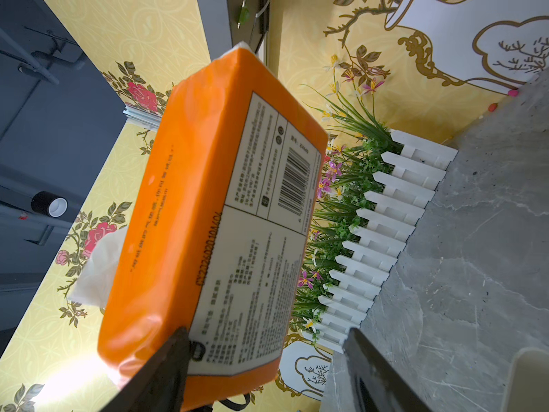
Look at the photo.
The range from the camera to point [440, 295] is 34.3 centimetres.
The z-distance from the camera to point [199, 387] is 9.8 centimetres.
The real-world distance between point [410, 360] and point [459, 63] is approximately 42.9 centimetres.
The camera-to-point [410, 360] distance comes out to 35.3 centimetres.
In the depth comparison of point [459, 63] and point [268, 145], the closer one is point [268, 145].
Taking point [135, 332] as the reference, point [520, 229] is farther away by 17.5 centimetres.
